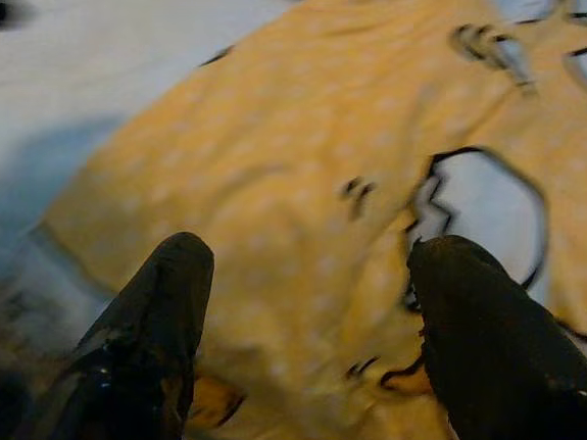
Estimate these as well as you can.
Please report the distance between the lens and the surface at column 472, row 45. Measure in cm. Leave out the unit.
31.6
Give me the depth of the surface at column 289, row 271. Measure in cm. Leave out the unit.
28.9
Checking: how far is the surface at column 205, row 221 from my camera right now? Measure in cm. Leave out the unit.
28.7
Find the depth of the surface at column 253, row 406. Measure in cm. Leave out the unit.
40.6
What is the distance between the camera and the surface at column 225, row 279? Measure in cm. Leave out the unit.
29.3
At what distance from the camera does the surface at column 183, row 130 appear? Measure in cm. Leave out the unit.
30.6
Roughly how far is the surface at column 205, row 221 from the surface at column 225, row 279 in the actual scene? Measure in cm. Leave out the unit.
4.4
